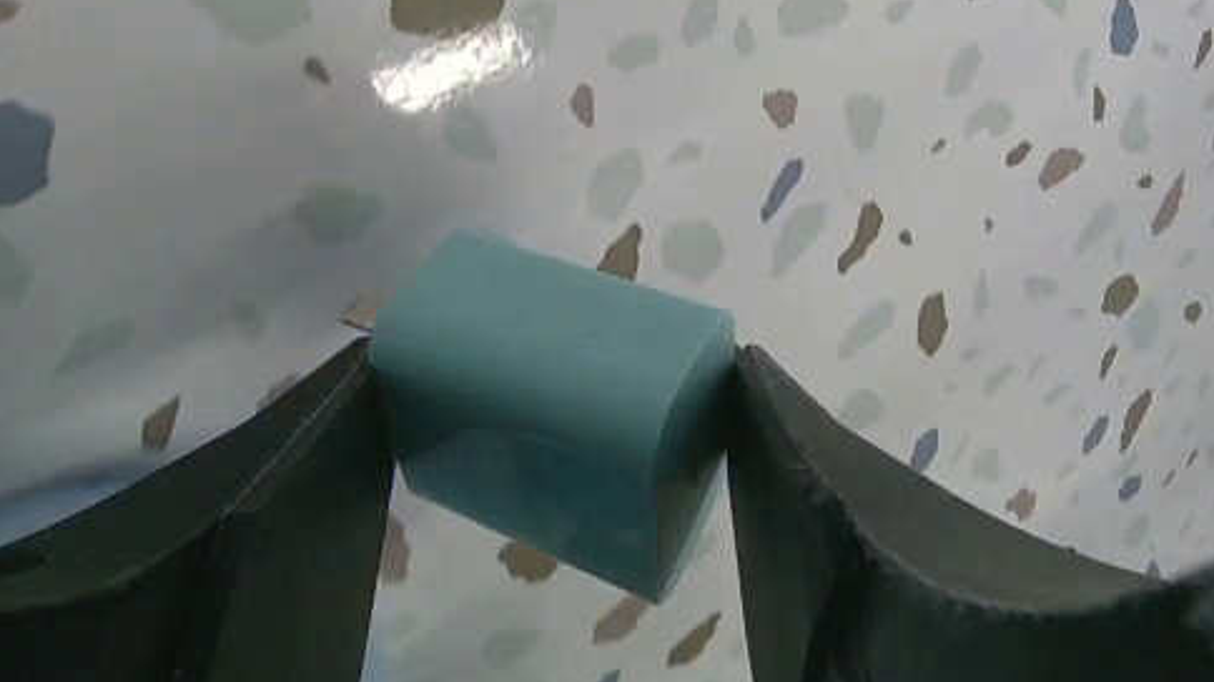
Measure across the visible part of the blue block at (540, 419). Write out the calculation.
Actual span: about 3.9 cm
Edges: (504, 533), (589, 269)
Span in pixels = sqrt((589 - 504)^2 + (533 - 269)^2) = 277 px
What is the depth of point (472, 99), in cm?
17.8
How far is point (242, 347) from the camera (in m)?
0.17
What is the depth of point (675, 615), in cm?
25.7
